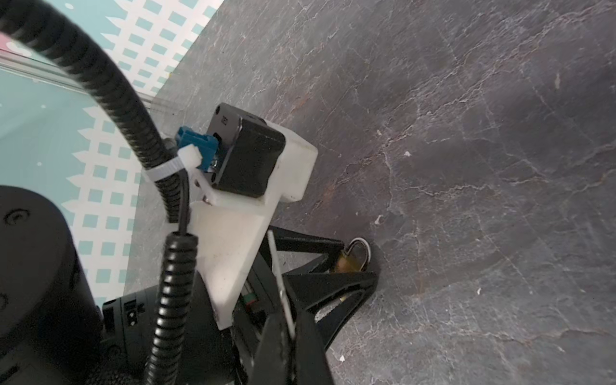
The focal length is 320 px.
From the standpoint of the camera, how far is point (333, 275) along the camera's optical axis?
19.9cm

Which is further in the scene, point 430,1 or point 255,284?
point 430,1

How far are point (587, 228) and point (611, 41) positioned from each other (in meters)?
0.080

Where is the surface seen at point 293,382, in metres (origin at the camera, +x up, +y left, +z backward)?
(-0.041, 0.004, -0.082)

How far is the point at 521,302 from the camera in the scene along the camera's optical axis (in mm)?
166

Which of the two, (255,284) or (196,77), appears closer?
(255,284)

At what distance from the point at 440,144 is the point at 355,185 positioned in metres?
0.071

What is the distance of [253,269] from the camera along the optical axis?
177mm

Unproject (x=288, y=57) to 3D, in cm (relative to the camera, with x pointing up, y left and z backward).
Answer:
(14.4, 2.3, -35.0)

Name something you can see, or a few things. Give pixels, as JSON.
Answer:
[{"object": "key", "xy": [280, 277]}]

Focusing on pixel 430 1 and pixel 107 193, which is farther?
pixel 107 193

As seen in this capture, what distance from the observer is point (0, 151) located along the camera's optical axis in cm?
69.6

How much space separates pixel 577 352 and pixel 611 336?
0.047ft

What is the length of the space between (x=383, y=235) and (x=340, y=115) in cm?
10.4

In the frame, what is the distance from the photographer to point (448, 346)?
190 millimetres

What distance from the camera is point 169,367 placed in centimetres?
10.6

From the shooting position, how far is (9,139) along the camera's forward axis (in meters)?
0.710

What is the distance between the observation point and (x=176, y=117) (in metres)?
0.645
